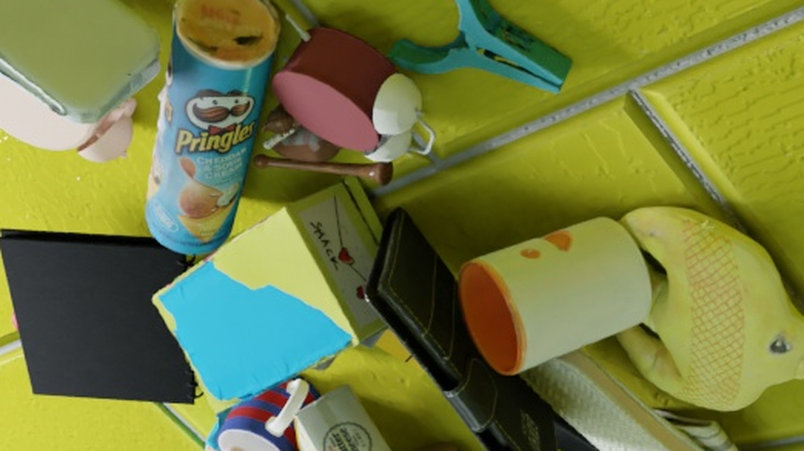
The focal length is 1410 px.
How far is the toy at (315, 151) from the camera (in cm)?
101.8
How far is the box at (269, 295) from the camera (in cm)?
112.2
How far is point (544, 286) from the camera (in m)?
0.924
